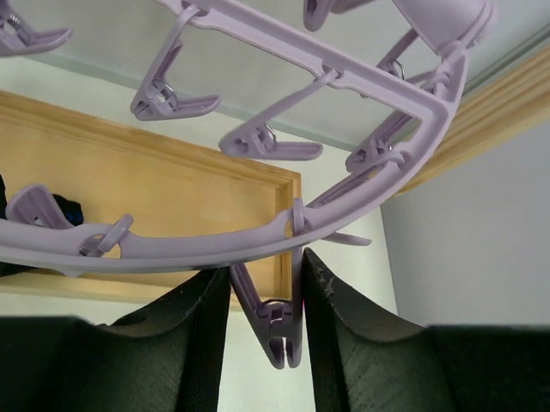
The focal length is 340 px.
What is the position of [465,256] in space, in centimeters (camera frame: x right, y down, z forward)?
(33.8, 8.4, 59.3)

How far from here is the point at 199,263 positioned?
103mm

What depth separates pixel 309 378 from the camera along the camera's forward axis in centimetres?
51.7

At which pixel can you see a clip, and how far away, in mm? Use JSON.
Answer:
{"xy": [277, 330], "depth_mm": 137}

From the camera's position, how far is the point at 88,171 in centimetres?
47.2

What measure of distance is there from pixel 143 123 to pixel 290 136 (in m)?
0.288

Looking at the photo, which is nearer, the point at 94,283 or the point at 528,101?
the point at 528,101

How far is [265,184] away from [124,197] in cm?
23.5

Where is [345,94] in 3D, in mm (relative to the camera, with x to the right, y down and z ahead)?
(136, -218, 642)

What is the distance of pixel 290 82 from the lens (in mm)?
608

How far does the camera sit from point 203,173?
55.7cm

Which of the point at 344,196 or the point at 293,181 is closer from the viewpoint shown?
the point at 344,196

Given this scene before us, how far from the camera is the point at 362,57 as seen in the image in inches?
21.55

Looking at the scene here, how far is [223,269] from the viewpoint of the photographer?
0.382 ft

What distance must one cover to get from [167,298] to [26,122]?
490 millimetres

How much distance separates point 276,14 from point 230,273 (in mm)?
472

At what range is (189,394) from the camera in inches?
2.60

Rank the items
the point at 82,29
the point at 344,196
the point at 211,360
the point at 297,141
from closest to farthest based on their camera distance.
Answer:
the point at 211,360
the point at 344,196
the point at 82,29
the point at 297,141
